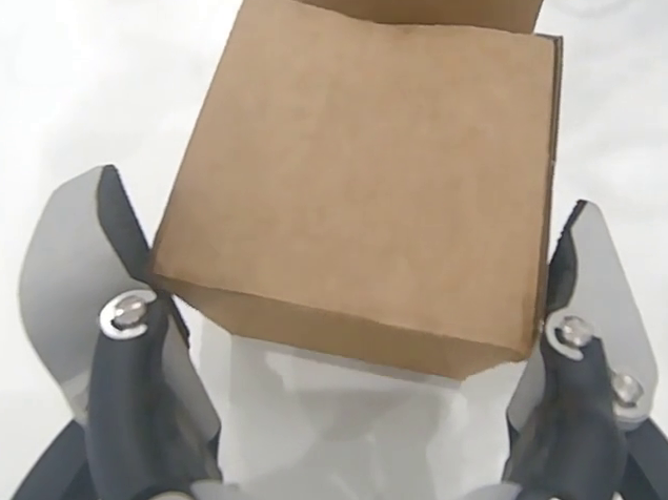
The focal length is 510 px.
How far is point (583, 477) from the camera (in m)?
0.066
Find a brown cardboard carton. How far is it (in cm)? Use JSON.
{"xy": [362, 200], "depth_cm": 10.4}
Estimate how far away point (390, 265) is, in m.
0.096
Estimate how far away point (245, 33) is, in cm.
13.0
